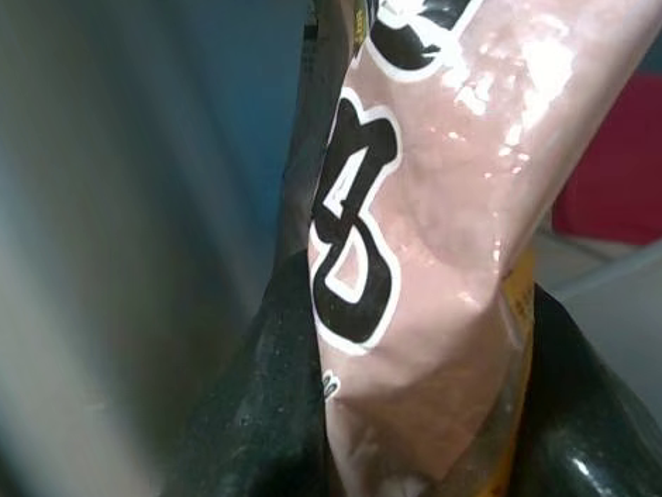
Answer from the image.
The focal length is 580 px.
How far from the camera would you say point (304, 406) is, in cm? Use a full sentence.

In camera coordinates, point (304, 406) has a depth of 6.1cm.

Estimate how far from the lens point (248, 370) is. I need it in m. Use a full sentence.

Point (248, 370) has a depth from the camera of 0.064m.

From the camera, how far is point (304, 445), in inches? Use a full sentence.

Along the camera's viewing axis, point (304, 445) is 2.3in out.

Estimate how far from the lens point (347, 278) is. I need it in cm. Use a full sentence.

The depth of point (347, 278) is 6.3cm.

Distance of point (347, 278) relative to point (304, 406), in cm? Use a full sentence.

A straight line from point (304, 406) to point (347, 278) would be 1.4cm long.

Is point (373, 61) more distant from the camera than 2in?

yes

